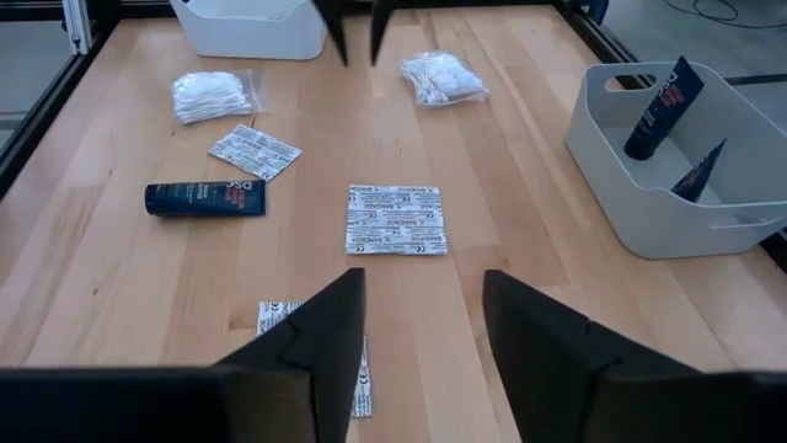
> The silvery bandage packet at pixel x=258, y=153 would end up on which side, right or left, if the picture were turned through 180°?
Right.
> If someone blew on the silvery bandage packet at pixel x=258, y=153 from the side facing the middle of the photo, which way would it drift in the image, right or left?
Left.
